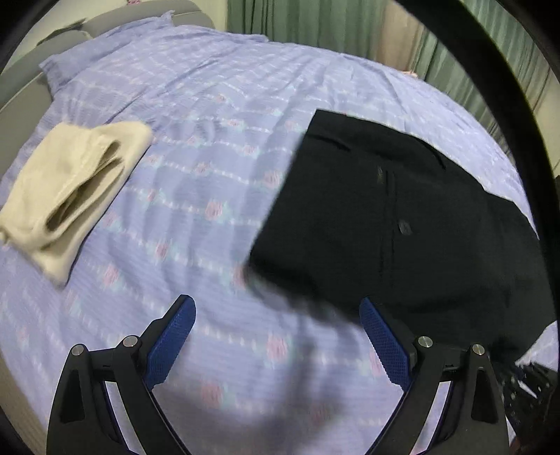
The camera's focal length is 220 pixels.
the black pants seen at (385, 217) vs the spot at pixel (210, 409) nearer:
The spot at pixel (210, 409)
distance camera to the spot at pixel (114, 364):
48 mm
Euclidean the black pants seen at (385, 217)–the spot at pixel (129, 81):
557 mm
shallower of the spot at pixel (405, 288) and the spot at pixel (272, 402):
The spot at pixel (272, 402)
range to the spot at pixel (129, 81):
295 mm
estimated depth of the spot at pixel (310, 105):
298 mm
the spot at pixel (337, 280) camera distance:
154 mm
